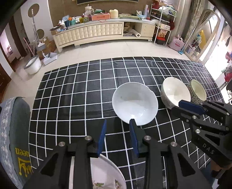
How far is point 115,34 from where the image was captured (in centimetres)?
117.3

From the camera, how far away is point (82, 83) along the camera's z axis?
0.959 ft

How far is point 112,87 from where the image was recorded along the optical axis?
11.31 inches

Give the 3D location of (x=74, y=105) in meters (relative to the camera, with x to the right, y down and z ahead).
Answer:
(-0.132, 0.025, 0.250)

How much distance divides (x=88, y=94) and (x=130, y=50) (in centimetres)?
112.6

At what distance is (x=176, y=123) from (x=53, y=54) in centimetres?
169.2

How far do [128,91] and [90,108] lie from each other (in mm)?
118

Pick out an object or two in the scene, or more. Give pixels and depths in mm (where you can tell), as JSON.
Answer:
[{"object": "grey cushioned chair", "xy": [13, 130]}, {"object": "black checked tablecloth", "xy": [72, 101], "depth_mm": 256}, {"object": "white bucket", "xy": [32, 65]}, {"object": "large white bowl", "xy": [134, 103], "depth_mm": 247}, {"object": "small patterned bowl", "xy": [197, 90]}, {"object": "long cream cabinet", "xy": [94, 33], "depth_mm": 1075}]

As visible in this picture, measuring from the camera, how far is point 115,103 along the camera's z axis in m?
0.21

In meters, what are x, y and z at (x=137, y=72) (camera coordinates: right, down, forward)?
(0.076, -0.098, 0.326)

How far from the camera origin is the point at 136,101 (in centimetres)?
24.8

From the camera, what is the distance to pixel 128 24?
1184 millimetres

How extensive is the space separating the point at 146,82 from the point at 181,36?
1896mm

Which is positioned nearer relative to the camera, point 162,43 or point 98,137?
point 98,137

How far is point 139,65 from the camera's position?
1.137ft

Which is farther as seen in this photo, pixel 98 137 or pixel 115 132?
pixel 115 132

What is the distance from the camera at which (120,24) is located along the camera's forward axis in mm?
1019

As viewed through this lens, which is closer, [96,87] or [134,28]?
[96,87]
